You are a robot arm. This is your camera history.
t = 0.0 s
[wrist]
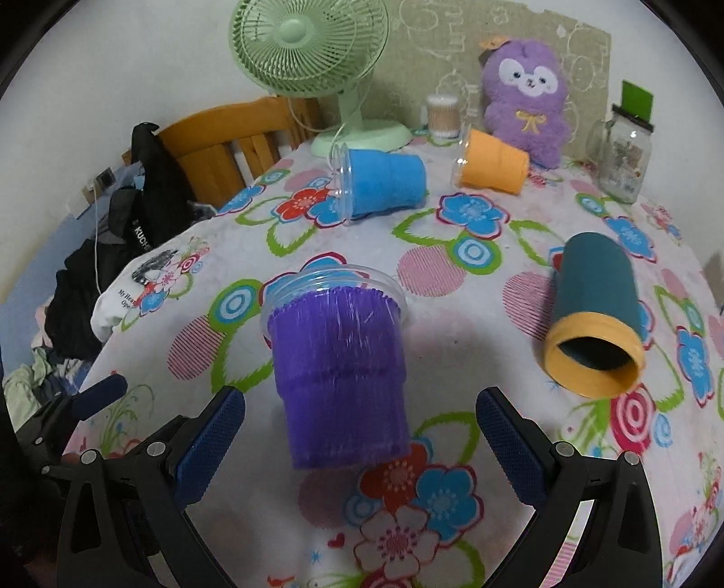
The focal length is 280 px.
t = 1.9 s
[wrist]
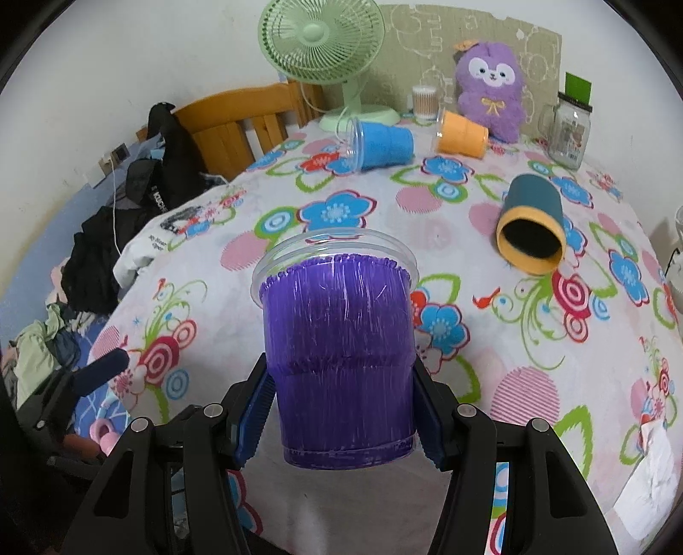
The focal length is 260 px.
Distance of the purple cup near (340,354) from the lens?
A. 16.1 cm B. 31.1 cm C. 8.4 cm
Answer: C
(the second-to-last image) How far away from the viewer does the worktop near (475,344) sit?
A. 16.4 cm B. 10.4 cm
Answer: A
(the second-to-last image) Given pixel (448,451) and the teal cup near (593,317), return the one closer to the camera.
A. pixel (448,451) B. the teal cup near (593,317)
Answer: B
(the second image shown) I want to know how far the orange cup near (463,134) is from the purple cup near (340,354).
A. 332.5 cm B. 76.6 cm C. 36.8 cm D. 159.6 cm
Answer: C
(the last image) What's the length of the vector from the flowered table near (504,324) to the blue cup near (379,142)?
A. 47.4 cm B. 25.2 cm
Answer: B
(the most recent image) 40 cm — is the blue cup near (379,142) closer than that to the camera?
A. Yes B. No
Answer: A
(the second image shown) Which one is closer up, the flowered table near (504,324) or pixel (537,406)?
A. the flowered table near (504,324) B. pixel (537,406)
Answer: B
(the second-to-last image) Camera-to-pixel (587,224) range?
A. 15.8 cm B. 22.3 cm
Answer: B
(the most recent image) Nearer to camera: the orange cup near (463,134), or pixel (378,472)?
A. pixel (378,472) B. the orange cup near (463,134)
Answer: A
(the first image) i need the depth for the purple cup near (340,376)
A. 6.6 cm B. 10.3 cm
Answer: B
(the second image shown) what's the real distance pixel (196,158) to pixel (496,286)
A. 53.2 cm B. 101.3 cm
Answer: B
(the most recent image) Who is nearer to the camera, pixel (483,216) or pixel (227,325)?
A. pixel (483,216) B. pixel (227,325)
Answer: B
